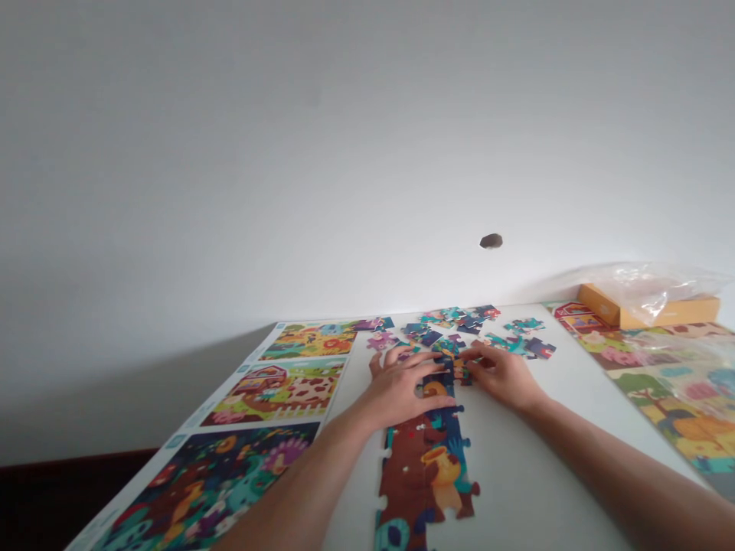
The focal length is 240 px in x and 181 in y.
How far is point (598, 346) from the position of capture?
31.8 cm

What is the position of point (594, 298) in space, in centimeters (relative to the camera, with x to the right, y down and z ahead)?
(46.5, 6.7, 38.1)

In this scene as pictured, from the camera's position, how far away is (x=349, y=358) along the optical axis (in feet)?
1.48

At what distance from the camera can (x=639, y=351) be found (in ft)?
0.92

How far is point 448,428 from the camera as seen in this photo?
286mm

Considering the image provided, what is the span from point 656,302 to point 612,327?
0.11m

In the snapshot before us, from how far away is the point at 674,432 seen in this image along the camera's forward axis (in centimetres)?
18.2

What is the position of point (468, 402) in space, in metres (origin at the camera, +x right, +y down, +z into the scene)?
(0.136, 0.235, 0.309)

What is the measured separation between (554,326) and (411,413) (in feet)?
1.08

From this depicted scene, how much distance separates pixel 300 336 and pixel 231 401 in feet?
0.50

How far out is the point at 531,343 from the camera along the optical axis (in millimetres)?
360

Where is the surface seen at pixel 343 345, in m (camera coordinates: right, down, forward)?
(-0.038, 0.171, 0.486)

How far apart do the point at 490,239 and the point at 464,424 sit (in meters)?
0.38

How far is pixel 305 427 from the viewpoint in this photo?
35.1 cm

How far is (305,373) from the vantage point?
0.44 metres

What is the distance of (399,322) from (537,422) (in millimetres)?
322

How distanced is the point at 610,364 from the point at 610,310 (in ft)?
0.47

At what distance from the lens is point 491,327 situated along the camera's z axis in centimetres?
43.1
